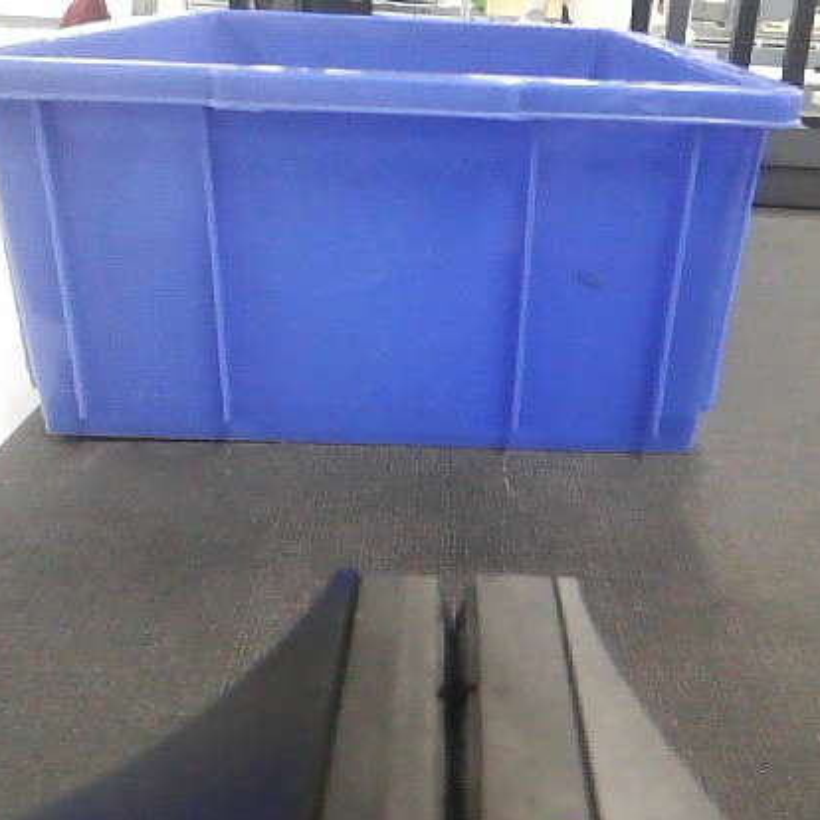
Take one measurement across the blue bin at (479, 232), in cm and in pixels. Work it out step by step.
Actual span ≈ 31.8 cm
Endpoints: (0, 219), (742, 240)
Apparent span = sqrt((742 - 0)^2 + (240 - 219)^2) = 742 px
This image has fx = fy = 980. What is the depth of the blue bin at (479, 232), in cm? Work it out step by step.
Distance from the camera = focal length * actual span / apparent span = 980 * 31.8 / 742 = 42.0 cm
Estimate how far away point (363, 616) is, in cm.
10.1
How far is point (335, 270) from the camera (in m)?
0.43
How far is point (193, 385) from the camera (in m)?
0.45
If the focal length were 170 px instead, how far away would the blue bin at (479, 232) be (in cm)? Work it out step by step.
Distance from the camera = focal length * actual span / apparent span = 170 * 31.8 / 742 = 7.3 cm
